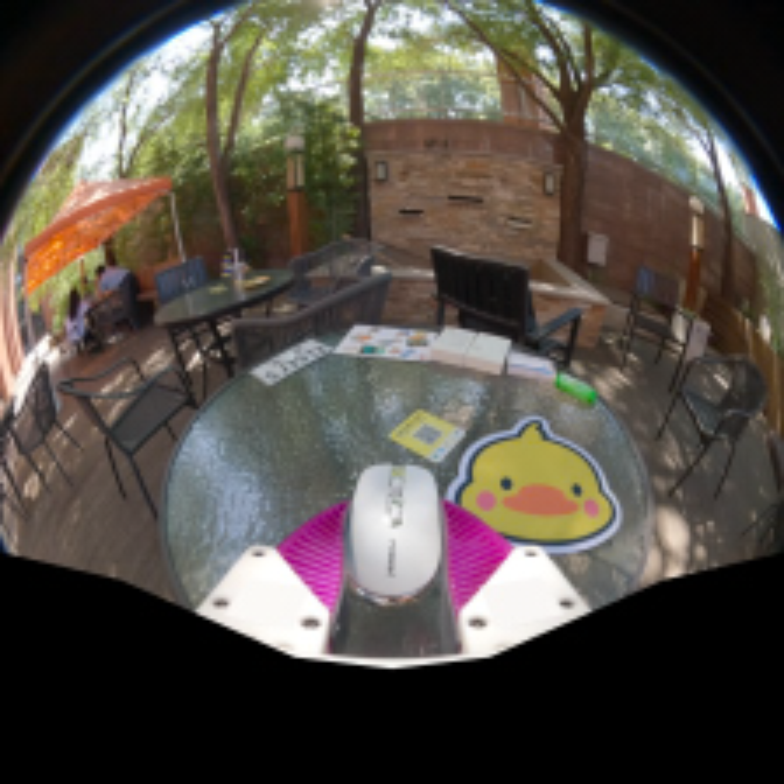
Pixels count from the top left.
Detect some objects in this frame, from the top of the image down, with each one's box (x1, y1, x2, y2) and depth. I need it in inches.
- black metal chair: [287, 238, 374, 308], 91.3 in
- black metal chair: [430, 245, 581, 368], 41.1 in
- gray wicker chair: [234, 273, 392, 368], 38.3 in
- sticker sheet: [336, 326, 438, 360], 26.9 in
- round glass patio table: [161, 354, 651, 609], 15.7 in
- green bottle: [556, 371, 595, 406], 20.5 in
- yellow card: [388, 410, 466, 462], 17.5 in
- yellow duck mouse pad: [448, 416, 623, 553], 14.0 in

